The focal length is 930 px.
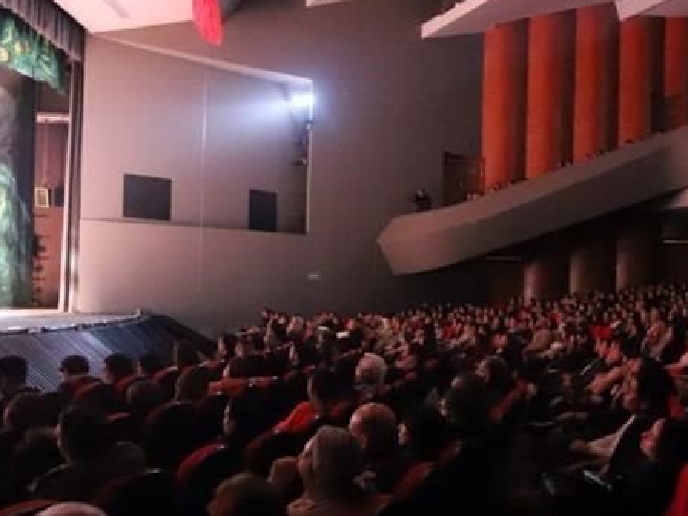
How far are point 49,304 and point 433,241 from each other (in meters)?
5.90

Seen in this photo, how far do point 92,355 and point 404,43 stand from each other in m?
9.63

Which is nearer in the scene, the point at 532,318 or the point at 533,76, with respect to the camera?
the point at 532,318

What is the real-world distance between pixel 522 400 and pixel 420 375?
66 cm

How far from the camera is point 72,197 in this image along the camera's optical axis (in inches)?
549

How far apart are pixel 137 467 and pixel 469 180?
15.4m

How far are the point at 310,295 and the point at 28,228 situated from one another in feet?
14.7

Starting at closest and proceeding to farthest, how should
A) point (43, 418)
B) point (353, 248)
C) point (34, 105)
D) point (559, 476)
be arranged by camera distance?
point (559, 476), point (43, 418), point (34, 105), point (353, 248)

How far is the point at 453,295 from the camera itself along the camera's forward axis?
17.2 meters

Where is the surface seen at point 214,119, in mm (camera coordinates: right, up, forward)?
(-1994, 2181, 15289)

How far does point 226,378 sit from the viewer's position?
541 centimetres

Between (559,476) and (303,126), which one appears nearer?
(559,476)

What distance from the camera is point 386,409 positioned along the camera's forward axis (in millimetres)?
3134

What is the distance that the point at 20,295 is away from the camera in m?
13.3

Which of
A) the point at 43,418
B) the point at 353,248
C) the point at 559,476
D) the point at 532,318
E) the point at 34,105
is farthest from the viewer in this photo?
the point at 353,248

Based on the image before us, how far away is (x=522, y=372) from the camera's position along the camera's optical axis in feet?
20.1

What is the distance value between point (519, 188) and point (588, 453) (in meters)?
11.3

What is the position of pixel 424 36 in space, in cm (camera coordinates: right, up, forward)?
(152, 411, 1743)

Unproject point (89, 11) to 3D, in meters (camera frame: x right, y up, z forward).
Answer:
(-3.31, 3.26, 13.20)

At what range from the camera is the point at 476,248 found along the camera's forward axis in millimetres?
15189

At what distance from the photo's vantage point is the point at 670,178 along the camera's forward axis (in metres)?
14.0

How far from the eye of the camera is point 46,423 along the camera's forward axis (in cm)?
366

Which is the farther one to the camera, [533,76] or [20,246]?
[533,76]
